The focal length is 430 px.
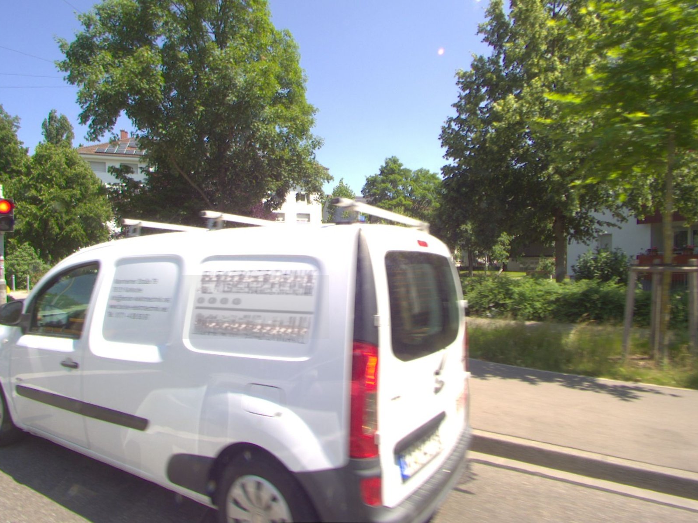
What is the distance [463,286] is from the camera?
317 centimetres

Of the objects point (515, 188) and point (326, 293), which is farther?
point (515, 188)

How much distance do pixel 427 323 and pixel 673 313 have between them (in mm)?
4356

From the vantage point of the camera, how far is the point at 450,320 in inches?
98.2

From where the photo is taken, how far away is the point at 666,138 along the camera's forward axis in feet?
17.5

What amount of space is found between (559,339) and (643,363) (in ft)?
3.34

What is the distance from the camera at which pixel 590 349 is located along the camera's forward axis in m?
6.06

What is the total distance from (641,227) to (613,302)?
16.6 meters

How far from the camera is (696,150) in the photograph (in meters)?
5.93

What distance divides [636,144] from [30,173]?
36.7m

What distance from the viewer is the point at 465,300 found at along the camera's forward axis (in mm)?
3062

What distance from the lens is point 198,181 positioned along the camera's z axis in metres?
17.0

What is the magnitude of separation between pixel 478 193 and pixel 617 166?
8.33 metres

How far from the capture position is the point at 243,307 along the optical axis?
2185 millimetres

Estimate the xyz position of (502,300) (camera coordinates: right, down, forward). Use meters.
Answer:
(3.65, 0.91, 10.45)

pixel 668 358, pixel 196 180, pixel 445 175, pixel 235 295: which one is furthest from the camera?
pixel 196 180

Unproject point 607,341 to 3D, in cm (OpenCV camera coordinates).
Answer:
(364, 110, 630)

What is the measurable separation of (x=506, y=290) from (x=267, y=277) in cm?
948

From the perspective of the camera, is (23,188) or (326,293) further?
(23,188)

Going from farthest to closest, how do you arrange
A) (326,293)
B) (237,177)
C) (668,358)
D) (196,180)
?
(196,180) > (237,177) > (668,358) > (326,293)

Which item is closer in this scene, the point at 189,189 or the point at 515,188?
the point at 515,188

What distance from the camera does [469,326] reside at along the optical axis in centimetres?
312

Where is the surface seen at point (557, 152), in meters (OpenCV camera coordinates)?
(2.82, -1.42, 6.05)
